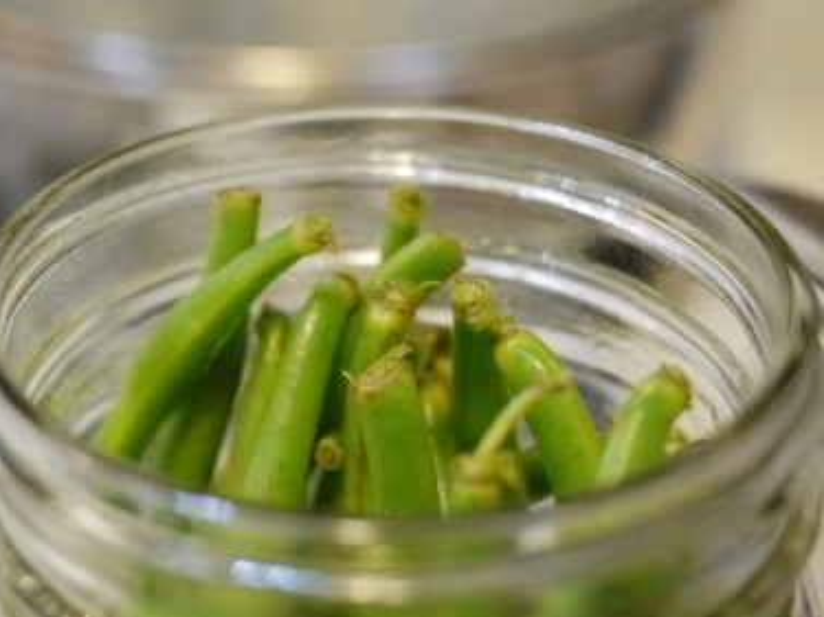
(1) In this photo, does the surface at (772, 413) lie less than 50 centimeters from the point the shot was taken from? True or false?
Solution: true
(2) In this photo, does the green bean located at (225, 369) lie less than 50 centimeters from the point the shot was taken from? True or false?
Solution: true
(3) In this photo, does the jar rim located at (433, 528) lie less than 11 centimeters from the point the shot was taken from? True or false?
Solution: false
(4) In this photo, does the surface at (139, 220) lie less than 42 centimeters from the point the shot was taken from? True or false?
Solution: true
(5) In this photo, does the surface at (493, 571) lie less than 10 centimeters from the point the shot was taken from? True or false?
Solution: false
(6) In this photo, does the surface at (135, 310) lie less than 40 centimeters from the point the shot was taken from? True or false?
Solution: true
